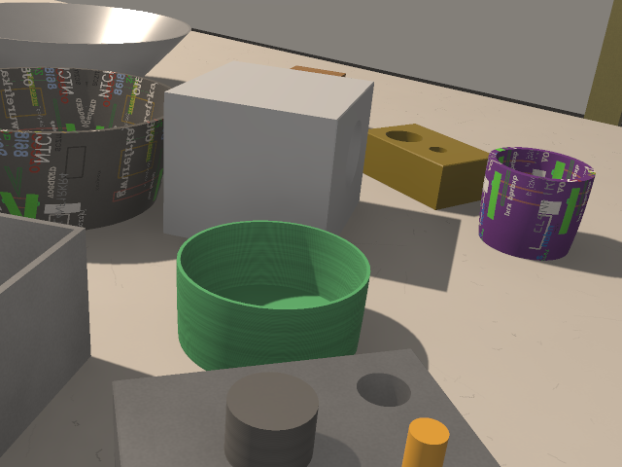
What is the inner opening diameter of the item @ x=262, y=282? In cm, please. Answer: Around 6 centimeters
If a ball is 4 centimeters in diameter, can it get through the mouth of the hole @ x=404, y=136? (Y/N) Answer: N
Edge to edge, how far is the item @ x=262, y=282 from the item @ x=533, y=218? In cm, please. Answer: Around 10 centimeters
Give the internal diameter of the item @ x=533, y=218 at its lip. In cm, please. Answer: Around 4 centimeters
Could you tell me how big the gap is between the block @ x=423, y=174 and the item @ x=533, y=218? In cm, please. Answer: Around 2 centimeters
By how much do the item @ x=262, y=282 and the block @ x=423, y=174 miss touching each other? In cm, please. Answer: Around 12 centimeters
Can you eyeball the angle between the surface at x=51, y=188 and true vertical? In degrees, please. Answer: Around 15°
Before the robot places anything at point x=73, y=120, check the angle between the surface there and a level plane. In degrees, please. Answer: Around 75°
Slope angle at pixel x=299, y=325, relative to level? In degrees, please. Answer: Around 89°
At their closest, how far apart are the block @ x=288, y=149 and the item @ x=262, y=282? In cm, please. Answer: Around 3 centimeters
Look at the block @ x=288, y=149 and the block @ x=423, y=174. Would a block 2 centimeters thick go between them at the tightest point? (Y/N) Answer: Y
